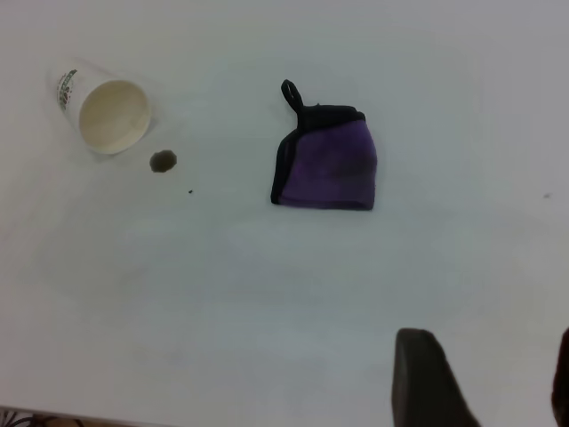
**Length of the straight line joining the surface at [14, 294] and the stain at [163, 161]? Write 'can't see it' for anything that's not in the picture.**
206 mm

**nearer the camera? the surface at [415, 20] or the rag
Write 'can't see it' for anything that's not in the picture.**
The rag

